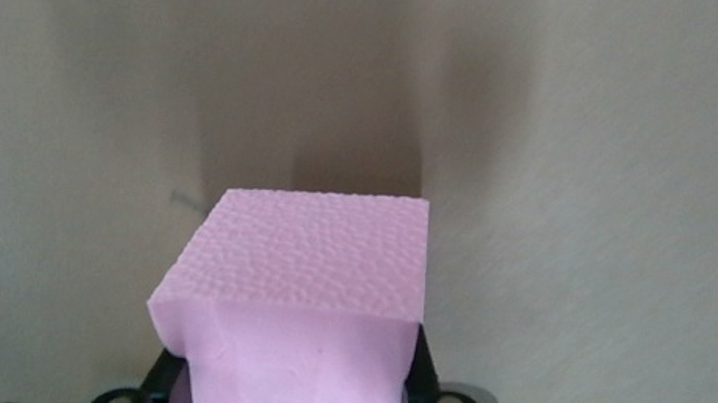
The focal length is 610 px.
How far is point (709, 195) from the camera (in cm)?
17.1
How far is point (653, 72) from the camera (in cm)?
16.6
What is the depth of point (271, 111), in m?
0.190
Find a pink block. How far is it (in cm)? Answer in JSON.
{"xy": [290, 304], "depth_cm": 12.4}
